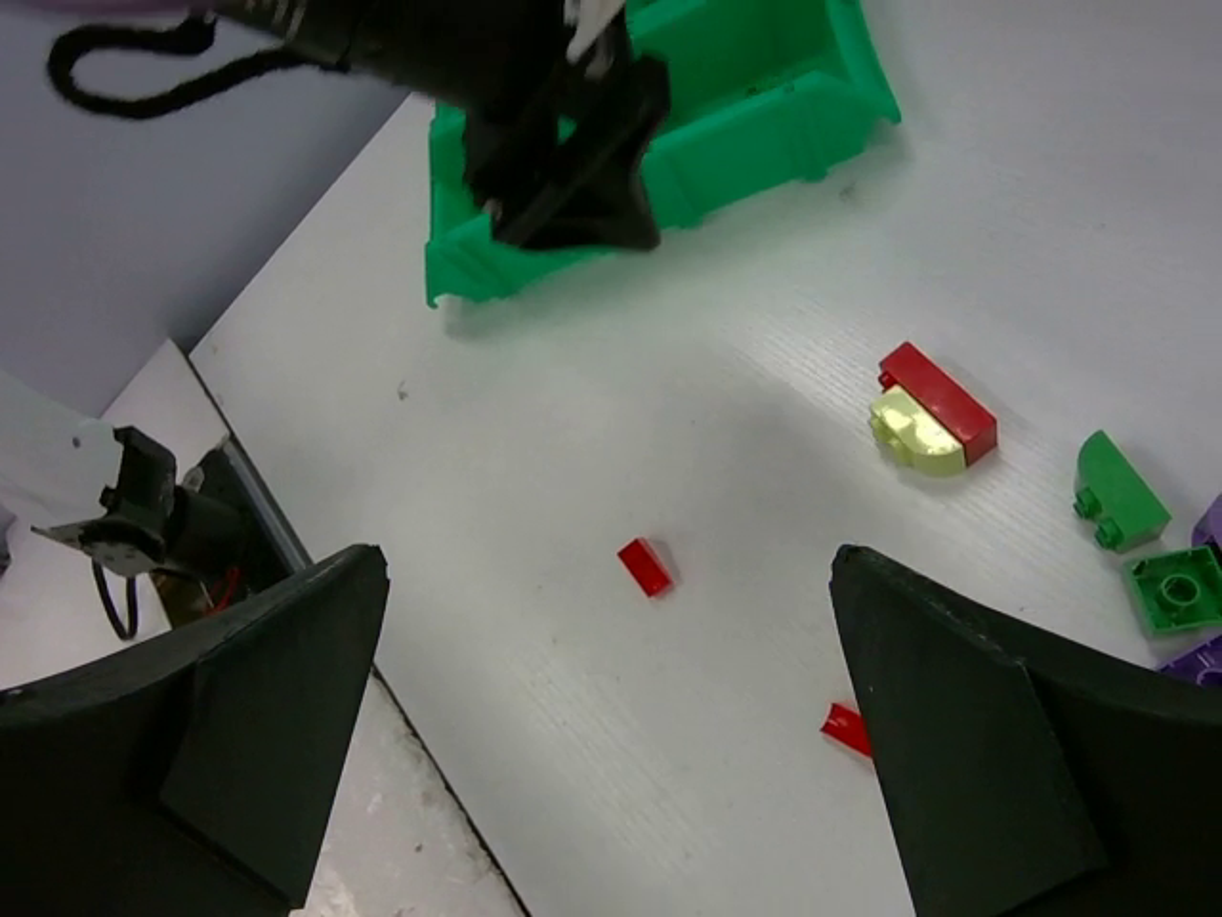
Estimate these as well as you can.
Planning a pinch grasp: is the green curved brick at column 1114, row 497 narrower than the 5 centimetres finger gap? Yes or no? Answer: yes
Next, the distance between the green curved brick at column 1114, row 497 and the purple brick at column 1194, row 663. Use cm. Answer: around 7.2 centimetres
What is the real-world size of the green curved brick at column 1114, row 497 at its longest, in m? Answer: around 0.045 metres
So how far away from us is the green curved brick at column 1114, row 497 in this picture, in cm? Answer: around 32.4 centimetres
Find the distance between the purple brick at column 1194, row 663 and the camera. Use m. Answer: around 0.299 metres
